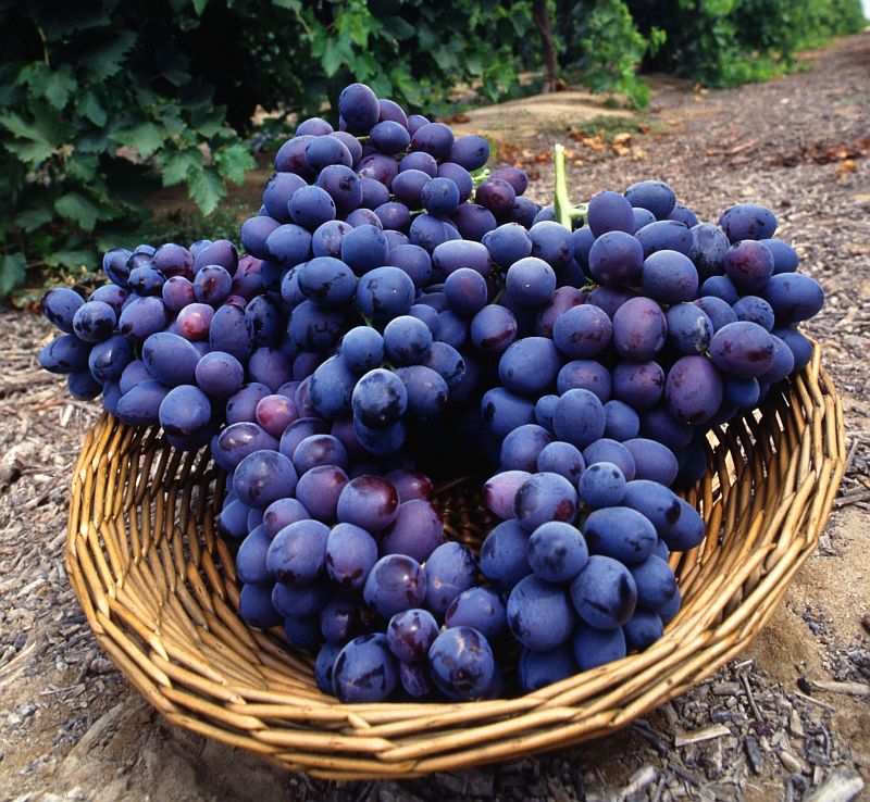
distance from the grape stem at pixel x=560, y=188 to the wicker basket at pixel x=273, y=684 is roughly 26.0 centimetres
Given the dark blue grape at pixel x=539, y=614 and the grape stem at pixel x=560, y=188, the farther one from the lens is the grape stem.
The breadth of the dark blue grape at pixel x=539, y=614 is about 2.2 centimetres.
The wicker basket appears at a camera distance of 44.3 centimetres.
